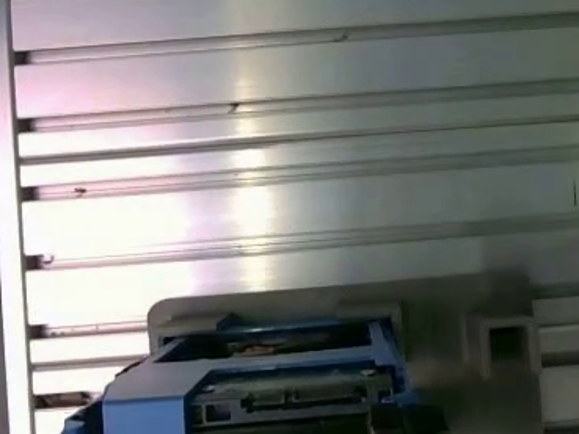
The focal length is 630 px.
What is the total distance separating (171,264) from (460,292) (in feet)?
0.550

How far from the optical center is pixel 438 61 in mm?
359

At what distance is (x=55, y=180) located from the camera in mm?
380

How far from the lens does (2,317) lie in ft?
1.256

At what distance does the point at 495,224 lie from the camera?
0.355m

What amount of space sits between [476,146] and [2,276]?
28.6 cm

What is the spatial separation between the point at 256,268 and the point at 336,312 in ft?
0.181

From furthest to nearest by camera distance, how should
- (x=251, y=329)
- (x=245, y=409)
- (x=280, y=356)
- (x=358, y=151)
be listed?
(x=358, y=151), (x=251, y=329), (x=280, y=356), (x=245, y=409)

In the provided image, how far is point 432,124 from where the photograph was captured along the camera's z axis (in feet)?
1.178

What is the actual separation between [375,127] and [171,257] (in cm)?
14.1

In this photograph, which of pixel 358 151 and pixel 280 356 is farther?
pixel 358 151

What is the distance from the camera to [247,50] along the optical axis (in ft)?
1.212

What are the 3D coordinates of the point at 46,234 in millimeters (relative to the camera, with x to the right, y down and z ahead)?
(-140, 10, 379)

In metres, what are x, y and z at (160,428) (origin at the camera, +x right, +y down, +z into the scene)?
(-0.041, 0.068, 0.207)

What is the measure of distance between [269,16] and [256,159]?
8.5cm

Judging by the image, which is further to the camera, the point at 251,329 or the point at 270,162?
the point at 270,162

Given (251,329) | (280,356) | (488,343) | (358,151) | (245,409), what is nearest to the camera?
(245,409)

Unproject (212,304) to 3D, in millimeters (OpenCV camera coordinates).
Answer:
(-43, 50, 367)

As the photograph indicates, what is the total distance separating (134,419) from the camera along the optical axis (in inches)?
8.18

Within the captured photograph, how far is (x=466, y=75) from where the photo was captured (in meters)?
0.357

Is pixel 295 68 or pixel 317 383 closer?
pixel 317 383

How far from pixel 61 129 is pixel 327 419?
25.5 cm

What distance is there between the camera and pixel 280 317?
0.361 meters
